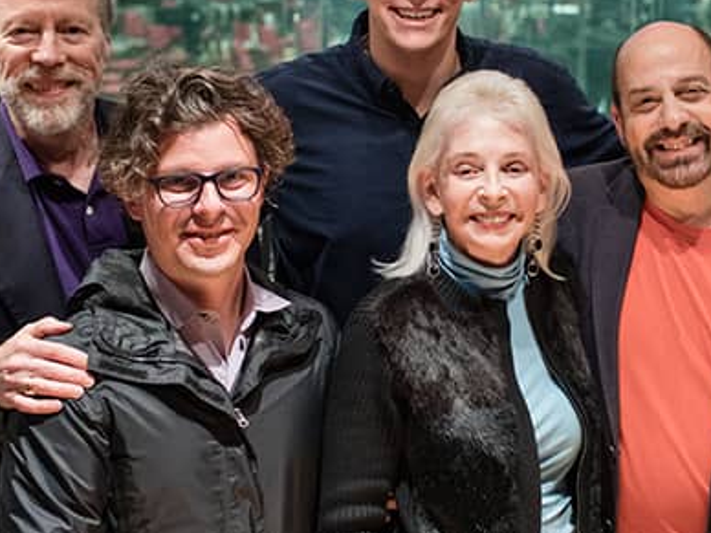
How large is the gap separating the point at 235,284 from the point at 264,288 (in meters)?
0.08

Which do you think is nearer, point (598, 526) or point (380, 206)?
point (598, 526)

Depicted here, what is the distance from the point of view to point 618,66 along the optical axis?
265 centimetres

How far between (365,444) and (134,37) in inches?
177

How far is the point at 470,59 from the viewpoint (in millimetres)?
3173

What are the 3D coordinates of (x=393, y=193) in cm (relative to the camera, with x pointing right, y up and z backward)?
(7, 14, -297)

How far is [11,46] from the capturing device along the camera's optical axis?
2687 millimetres

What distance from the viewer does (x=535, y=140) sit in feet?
8.04

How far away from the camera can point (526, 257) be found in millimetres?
2499

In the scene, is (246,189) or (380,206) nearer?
(246,189)

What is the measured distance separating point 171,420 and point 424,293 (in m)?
0.45

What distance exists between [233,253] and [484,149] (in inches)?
16.6

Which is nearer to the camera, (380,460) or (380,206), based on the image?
(380,460)

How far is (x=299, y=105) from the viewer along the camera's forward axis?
10.1 ft

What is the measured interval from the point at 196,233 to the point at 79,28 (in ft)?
2.04

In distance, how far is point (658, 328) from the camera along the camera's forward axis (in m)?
2.53

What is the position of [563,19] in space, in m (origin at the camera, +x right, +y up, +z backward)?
(0.88, 1.04, -6.62)

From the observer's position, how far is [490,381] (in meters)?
2.38

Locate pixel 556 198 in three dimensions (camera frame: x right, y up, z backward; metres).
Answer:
(0.32, 0.11, -2.51)

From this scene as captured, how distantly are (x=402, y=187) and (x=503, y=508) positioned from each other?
0.81 metres

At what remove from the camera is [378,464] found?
2.34 meters
